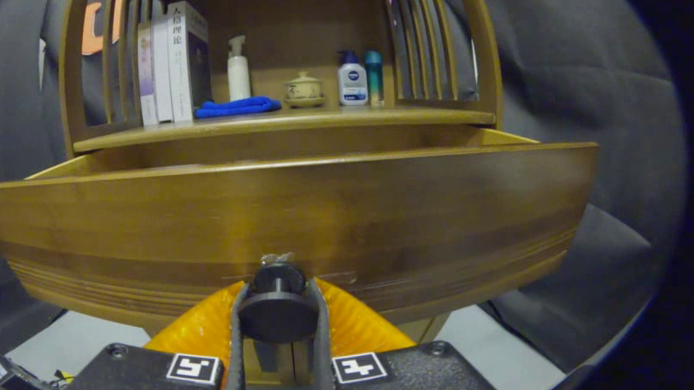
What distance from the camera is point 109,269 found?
0.368ft

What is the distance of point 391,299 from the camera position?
0.156 metres

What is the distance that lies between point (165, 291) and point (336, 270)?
99 millimetres

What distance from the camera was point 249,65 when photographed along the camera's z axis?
517mm

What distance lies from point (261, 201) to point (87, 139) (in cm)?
32.9

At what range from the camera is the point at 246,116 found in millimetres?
340

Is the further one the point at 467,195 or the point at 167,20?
the point at 167,20

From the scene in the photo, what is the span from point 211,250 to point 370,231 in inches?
3.13

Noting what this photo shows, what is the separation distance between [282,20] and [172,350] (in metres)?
0.669

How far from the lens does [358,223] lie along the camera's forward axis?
0.439 ft

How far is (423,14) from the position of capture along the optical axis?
1.203ft

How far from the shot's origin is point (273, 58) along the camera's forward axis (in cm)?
52.1

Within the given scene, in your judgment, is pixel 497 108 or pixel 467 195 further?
pixel 497 108

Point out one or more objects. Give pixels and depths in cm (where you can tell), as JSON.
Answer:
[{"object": "white pump bottle", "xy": [238, 68], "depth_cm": 47.8}, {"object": "blue cloth", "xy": [238, 107], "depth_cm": 42.3}, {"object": "small lidded pot", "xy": [303, 89], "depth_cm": 49.3}, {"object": "drawer knob", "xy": [278, 297]}]

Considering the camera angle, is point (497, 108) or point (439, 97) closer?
point (497, 108)

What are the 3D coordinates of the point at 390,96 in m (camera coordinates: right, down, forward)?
(0.111, -0.260, 0.602)

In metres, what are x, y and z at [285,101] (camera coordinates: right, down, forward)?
(-0.119, -0.217, 0.515)

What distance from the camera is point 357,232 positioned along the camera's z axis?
5.33 inches
